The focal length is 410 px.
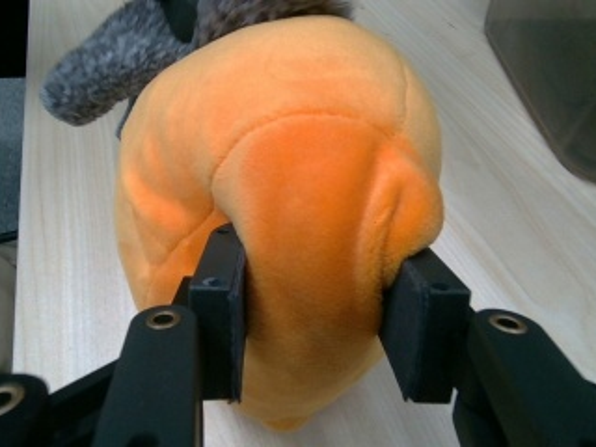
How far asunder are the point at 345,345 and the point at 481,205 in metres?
0.169

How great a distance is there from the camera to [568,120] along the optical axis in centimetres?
24.0

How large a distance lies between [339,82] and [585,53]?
0.209 m

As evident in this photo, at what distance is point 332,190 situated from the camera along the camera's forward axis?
8.0 cm

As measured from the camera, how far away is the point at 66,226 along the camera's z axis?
21.0 centimetres

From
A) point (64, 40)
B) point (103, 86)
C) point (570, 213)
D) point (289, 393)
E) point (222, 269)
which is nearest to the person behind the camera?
point (222, 269)

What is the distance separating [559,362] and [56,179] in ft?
0.826

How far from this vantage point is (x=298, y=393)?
0.318ft

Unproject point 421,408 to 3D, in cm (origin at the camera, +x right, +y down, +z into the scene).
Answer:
(4.9, 7.3, 16.4)

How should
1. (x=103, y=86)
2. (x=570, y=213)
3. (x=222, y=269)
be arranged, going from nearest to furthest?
(x=222, y=269), (x=103, y=86), (x=570, y=213)

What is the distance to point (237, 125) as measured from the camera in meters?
0.085

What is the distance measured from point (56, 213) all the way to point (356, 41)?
19.7cm

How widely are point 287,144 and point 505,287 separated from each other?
0.533ft

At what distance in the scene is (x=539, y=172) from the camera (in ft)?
0.811

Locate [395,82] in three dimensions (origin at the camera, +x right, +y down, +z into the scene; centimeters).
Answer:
(2.1, -3.0, 8.8)

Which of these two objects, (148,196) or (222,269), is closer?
(222,269)

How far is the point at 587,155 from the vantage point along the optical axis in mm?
234

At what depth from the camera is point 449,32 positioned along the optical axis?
345mm

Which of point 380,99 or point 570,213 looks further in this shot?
point 570,213

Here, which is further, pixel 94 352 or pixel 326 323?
pixel 94 352

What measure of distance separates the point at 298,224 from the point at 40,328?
158mm

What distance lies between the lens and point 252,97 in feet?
0.327

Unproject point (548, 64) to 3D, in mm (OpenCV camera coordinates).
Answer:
(152, -97, 256)
